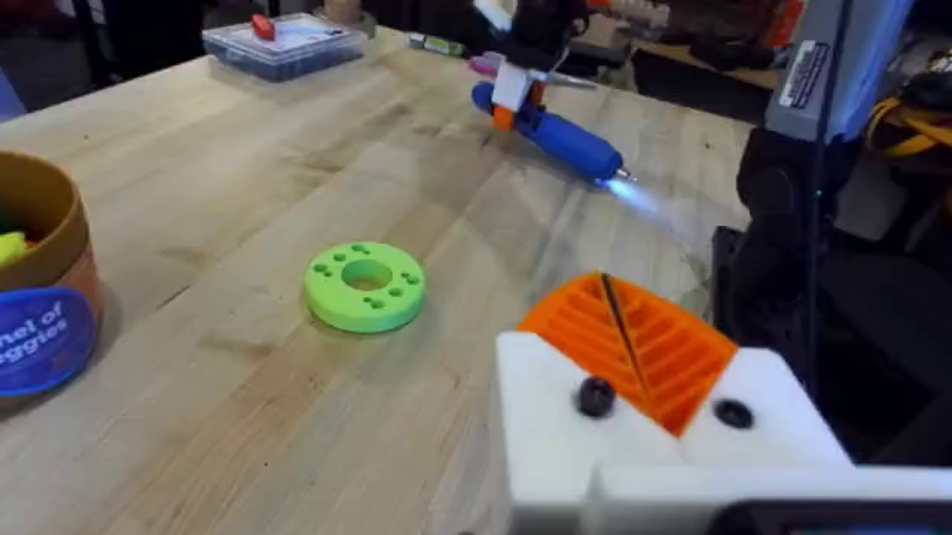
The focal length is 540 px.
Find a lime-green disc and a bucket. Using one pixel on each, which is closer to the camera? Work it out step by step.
Lime-green disc: at (365, 280), depth: about 42.0 cm
Bucket: at (51, 296), depth: about 27.8 cm
Depths: 27.8 < 42.0
Answer: bucket
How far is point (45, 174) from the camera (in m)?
0.320
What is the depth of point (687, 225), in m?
0.581
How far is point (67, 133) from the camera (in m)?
0.541
